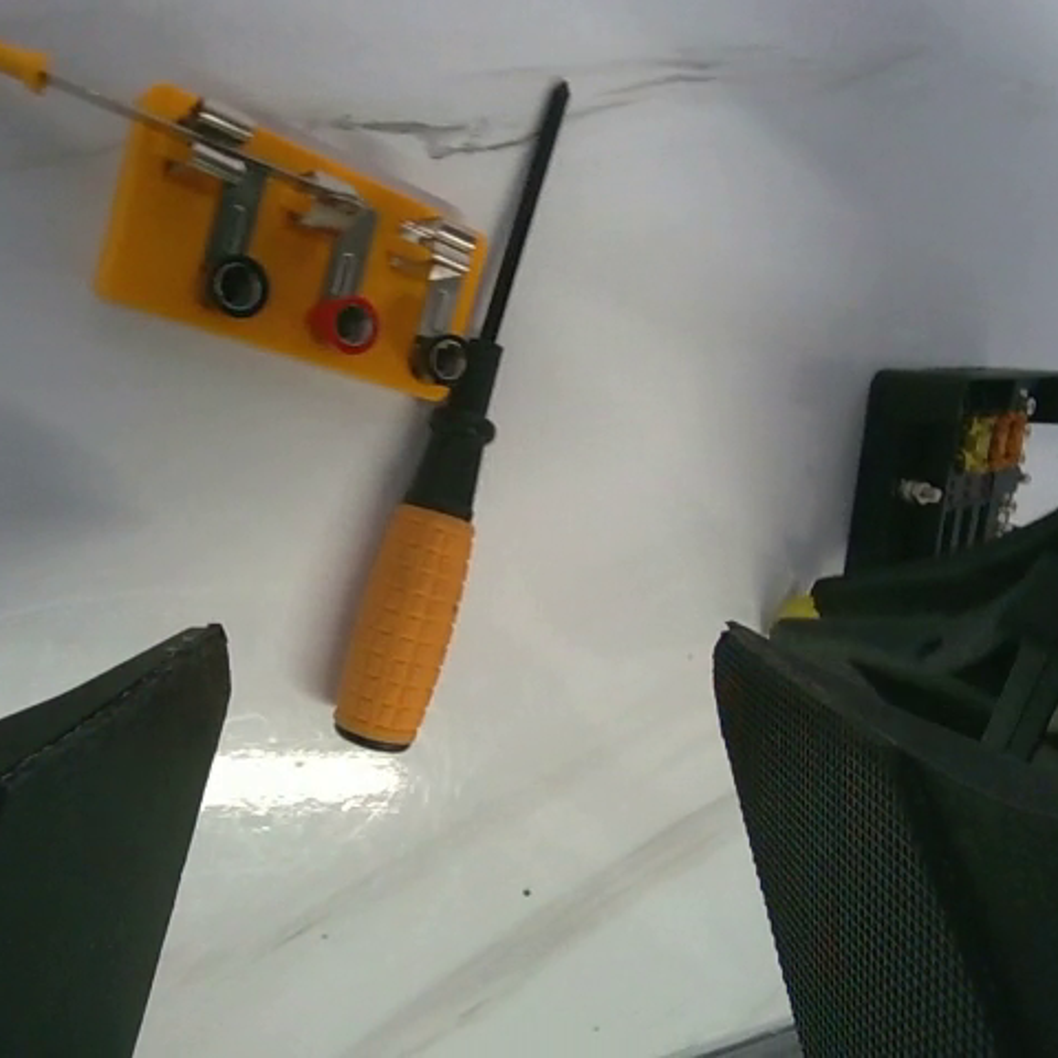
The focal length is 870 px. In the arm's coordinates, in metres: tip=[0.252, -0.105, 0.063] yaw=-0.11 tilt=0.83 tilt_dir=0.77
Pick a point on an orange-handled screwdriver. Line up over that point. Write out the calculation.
Orange-handled screwdriver: at (408, 629)
Spot straight below the gripper: (295, 556)
Error right in the picture ~ 0.018 m
Error up in the picture ~ -0.015 m
Picture right, in the arm's axes = (cos(yaw), sin(yaw)) = (cos(-0.11), sin(-0.11)) = (0.994, -0.110)
Picture up, in the arm's axes = (-sin(yaw), cos(yaw)) = (0.110, 0.994)
Move = error right * picture right + error up * picture up = 0.018 * (0.994, -0.110) + (-0.015) * (0.110, 0.994) = (0.016, -0.017) m
Target = tip + move = (0.252, -0.105) + (0.016, -0.017) = (0.268, -0.122) m
Length of the move = sqrt(0.016**2 + (-0.017)**2) = 0.023 m
Already lined up (within 0.02 m)? 0.023 >= 0.02, so no
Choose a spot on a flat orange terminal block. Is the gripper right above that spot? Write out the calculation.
Flat orange terminal block: at (294, 245)
Spot straight below the gripper: (295, 556)
Error right in the picture ~ 0.001 m
Error up in the picture ~ 0.066 m
Picture right, in the arm's axes = (cos(yaw), sin(yaw)) = (cos(-0.11), sin(-0.11)) = (0.994, -0.110)
Picture up, in the arm's axes = (-sin(yaw), cos(yaw)) = (0.110, 0.994)
Move = error right * picture right + error up * picture up = 0.001 * (0.994, -0.110) + 0.066 * (0.110, 0.994) = (0.008, 0.065) m
Target = tip + move = (0.252, -0.105) + (0.008, 0.065) = (0.260, -0.040) m
Length of the move = sqrt(0.008**2 + 0.065**2) = 0.065 m
Lined up (within 0.02 m)? 0.065 >= 0.02, so no
